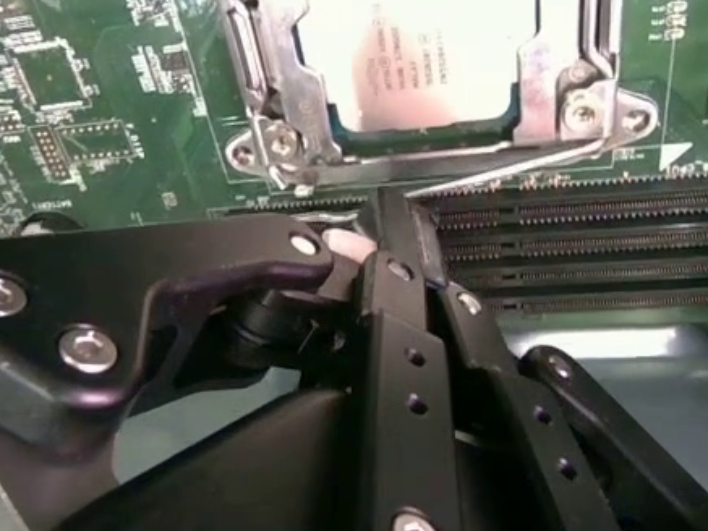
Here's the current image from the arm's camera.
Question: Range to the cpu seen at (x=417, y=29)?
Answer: 13.5 cm

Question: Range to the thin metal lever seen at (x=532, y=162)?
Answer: 15.5 cm

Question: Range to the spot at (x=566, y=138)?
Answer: 14.7 cm

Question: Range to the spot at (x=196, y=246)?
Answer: 9.7 cm

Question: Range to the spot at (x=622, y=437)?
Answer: 10.4 cm

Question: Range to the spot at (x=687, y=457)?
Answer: 15.3 cm

